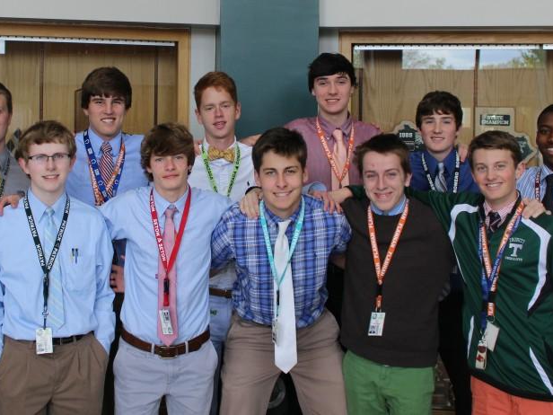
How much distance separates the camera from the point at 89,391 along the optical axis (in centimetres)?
283

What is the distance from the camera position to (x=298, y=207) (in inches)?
119

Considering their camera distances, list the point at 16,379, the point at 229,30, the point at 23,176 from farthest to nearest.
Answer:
1. the point at 229,30
2. the point at 23,176
3. the point at 16,379

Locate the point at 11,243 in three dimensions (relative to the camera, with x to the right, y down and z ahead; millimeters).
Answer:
(-1139, 156, 2774)

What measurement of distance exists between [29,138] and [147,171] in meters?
0.56

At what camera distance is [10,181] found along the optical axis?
3.32 m

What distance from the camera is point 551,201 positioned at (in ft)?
11.0

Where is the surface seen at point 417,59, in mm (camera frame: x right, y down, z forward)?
(936, -983, 4497)

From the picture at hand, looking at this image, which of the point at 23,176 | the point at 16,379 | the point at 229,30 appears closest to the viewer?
the point at 16,379

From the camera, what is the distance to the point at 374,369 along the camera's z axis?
114 inches

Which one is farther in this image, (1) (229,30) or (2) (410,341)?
(1) (229,30)

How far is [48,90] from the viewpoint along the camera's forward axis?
4.35 metres

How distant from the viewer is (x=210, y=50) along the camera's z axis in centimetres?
427

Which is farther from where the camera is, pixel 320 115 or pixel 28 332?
pixel 320 115

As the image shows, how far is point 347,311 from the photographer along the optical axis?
119 inches

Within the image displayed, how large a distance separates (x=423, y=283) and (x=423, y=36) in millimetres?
2073

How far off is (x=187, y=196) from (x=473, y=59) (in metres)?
2.45

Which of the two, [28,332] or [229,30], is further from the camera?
[229,30]

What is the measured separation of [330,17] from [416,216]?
170cm

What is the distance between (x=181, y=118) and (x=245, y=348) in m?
1.79

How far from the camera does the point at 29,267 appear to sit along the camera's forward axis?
275 centimetres

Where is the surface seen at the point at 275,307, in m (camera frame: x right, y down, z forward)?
(-0.01, 0.44, 2.93)

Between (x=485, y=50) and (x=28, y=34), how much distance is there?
2981 millimetres
